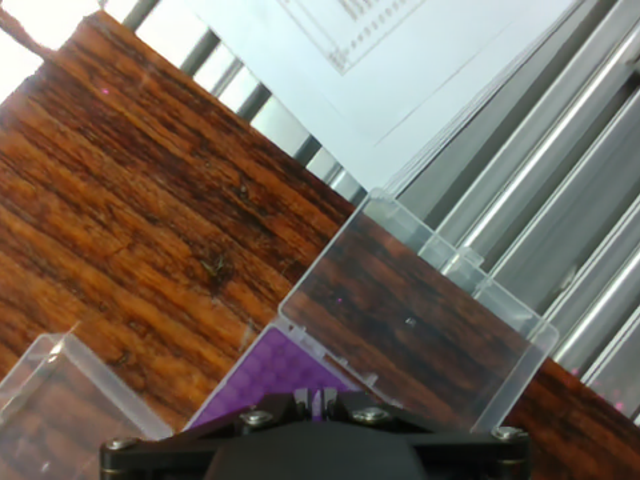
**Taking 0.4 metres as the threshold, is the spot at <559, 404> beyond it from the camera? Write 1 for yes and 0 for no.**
0

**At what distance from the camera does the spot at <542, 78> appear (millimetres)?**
337 millimetres, roughly.

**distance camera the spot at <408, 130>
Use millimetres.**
Maybe 336 millimetres.

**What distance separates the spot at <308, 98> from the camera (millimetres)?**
About 336 millimetres.

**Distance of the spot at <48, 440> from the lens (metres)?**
Roughly 0.339 metres.

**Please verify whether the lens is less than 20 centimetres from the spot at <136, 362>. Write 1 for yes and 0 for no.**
0

